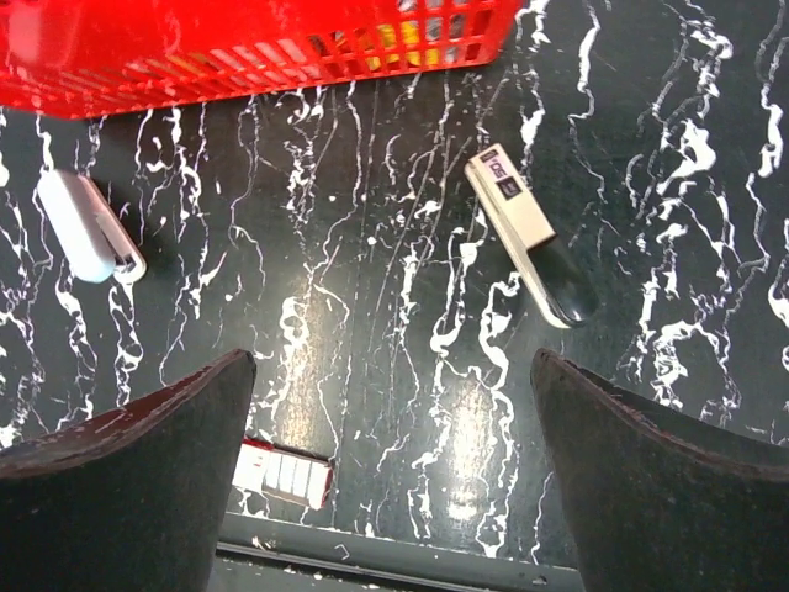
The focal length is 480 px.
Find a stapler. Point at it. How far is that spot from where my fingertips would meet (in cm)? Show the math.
Where the fingertips would meet: at (393, 364), depth ≈ 14.9 cm
Stapler: at (560, 286), depth ≈ 32.9 cm
Forward = object depth - fingertip depth = 32.9 - 14.9 = 18.0 cm
Right of the fingertips ≈ 11.1 cm
Down from the fingertips ≈ -2.9 cm
Straight-line distance = sqrt(forward^2 + right^2 + down^2) = sqrt(18.0^2 + 11.1^2 + (-2.9)^2) = 21.3 cm
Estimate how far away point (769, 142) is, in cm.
35.9
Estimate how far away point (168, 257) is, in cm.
42.7
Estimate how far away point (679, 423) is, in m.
0.088
